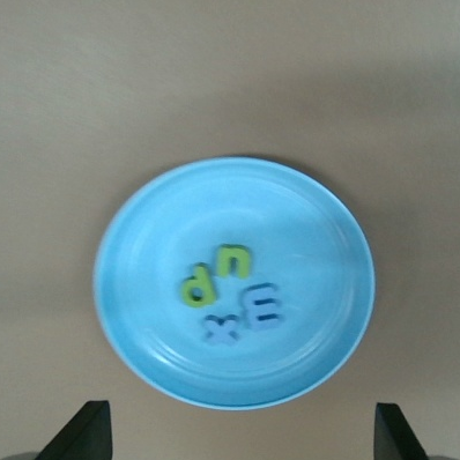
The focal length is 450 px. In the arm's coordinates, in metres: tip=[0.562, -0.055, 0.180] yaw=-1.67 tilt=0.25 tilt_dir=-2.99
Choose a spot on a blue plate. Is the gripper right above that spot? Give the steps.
Blue plate: pixel (235, 276)
Where the gripper would land: (241, 265)
Error right in the image ≈ -0.005 m
Error up in the image ≈ -0.011 m
Image right, in the arm's axes = (cos(yaw), sin(yaw)) = (cos(-1.67), sin(-1.67)) = (-0.099, -0.995)
Image up, in the arm's axes = (-sin(yaw), cos(yaw)) = (0.995, -0.099)
Move = error right × image right + error up × image up = -0.005 × (-0.099, -0.995) + (-0.011) × (0.995, -0.099) = (-0.010, 0.006) m
Target = tip + move = (0.562, -0.055) + (-0.010, 0.006) = (0.552, -0.049) m
Distance to move = √((-0.010)² + 0.006²) = 0.012 m
Lined up (within 0.02 m)? 0.012 < 0.02, so yes
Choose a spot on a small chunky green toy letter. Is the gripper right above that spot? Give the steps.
Small chunky green toy letter: pixel (199, 294)
Where the gripper would land: (241, 265)
Error right in the image ≈ -0.033 m
Error up in the image ≈ -0.023 m
Image right, in the arm's axes = (cos(yaw), sin(yaw)) = (cos(-1.67), sin(-1.67)) = (-0.099, -0.995)
Image up, in the arm's axes = (-sin(yaw), cos(yaw)) = (0.995, -0.099)
Move = error right × image right + error up × image up = -0.033 × (-0.099, -0.995) + (-0.023) × (0.995, -0.099) = (-0.020, 0.035) m
Target = tip + move = (0.562, -0.055) + (-0.020, 0.035) = (0.542, -0.020) m
Distance to move = √((-0.020)² + 0.035²) = 0.040 m
Lined up (within 0.02 m)? 0.040 ≥ 0.02, so no
